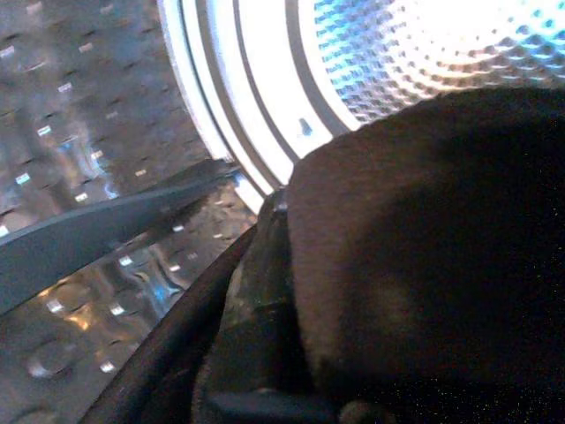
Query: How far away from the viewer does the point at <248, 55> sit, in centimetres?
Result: 37.9 cm.
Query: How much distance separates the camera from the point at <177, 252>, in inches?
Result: About 13.8 in from the camera.
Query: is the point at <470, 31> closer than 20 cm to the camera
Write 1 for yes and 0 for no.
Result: 0
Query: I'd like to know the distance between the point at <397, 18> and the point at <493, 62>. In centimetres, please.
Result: Looks like 9.4 cm.
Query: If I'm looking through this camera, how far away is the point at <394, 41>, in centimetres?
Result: It's 34.6 cm away.
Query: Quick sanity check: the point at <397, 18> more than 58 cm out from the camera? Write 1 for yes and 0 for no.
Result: 0
